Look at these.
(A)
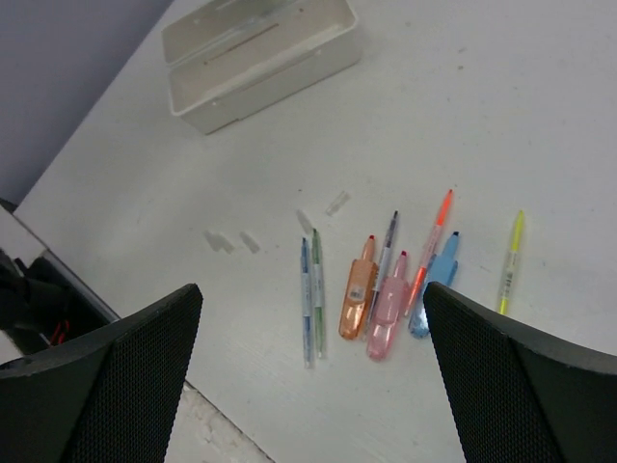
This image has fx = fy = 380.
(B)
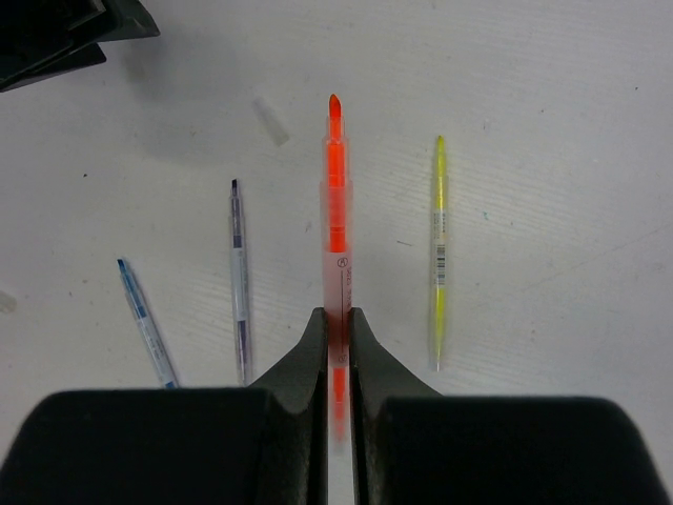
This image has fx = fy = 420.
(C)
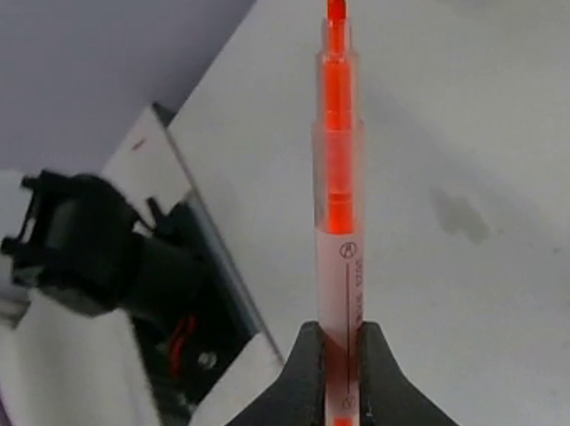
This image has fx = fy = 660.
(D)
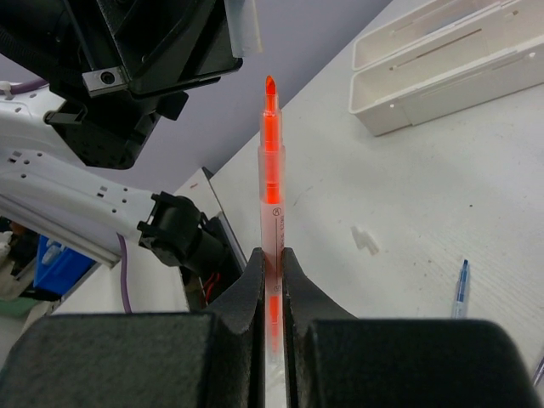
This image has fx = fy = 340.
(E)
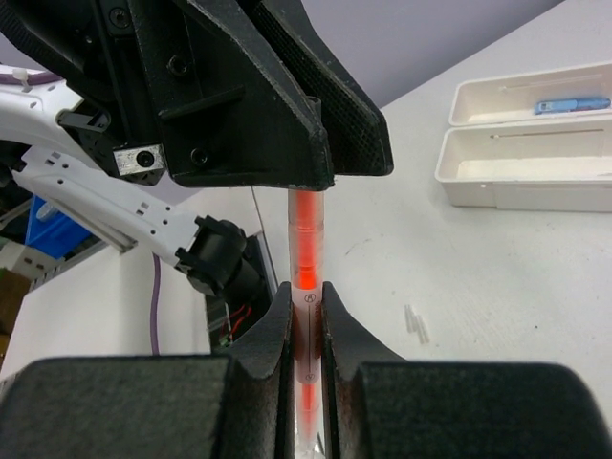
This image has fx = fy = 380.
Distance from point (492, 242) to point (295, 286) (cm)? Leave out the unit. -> 40.9
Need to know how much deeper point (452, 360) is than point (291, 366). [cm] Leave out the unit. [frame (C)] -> 22.7
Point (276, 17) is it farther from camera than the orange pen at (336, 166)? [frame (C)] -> Yes.
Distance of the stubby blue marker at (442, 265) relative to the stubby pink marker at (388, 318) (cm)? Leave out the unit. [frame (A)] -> 7.6
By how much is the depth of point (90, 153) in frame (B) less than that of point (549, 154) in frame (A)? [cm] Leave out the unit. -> 9.9
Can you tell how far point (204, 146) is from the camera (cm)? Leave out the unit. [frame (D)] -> 75.0
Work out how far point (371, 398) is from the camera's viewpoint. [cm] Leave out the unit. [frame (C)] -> 9.6
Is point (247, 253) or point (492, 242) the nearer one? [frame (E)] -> point (492, 242)
